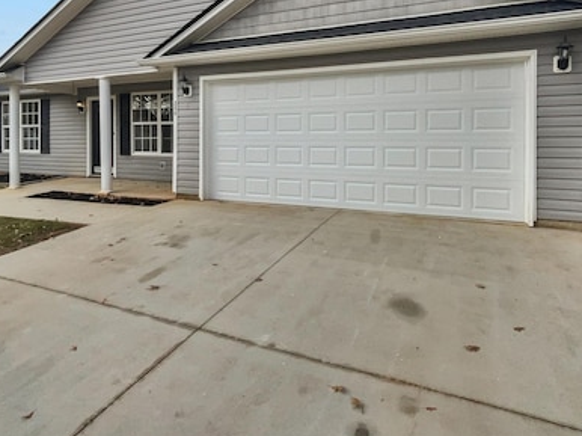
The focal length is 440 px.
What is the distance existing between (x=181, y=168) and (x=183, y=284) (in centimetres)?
498

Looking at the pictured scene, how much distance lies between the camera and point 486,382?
9.12ft

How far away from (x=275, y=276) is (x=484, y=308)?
6.24ft

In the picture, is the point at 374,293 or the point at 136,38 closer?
the point at 374,293

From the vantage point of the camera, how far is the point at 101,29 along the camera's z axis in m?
10.4

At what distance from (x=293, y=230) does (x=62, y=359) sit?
12.1ft

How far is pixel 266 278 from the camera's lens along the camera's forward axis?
14.6ft

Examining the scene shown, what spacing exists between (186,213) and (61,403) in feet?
16.7

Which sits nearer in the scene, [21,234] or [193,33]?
[21,234]

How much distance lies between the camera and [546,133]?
633 centimetres

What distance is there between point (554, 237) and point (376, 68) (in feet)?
11.6

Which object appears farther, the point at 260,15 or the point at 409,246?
the point at 260,15

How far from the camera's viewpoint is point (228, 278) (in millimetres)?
4472

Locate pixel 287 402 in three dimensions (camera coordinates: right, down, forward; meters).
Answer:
(-0.03, 1.03, 2.57)

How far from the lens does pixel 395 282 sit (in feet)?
14.2

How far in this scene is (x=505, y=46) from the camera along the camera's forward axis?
6.33 m

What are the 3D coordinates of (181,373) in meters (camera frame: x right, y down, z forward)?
(-0.70, 0.98, 2.84)

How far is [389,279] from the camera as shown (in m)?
4.40

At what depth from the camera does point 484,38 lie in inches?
252

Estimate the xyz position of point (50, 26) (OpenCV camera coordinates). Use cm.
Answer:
(-601, -479, 1042)

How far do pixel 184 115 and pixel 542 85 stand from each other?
6.14 meters

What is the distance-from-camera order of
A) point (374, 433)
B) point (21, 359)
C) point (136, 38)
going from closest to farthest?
point (374, 433), point (21, 359), point (136, 38)

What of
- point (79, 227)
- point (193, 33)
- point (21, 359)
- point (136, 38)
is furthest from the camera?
point (136, 38)
